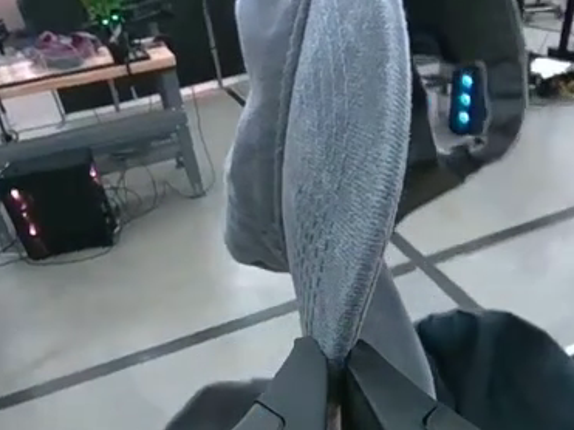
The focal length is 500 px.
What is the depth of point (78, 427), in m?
1.768
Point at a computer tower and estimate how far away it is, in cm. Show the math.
Position in the image: (50, 191)
Edge pixels: (45, 156), (65, 253)
Span in pixels = √((65 − 45)² + (253 − 156)²) = 99 px
Real span ≈ 52.6 cm
Distance = focal length × real span ÷ span in pixels = 500 × 52.6 ÷ 99 = 265.7 cm
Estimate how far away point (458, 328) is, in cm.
43.3
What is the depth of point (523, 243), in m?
2.362
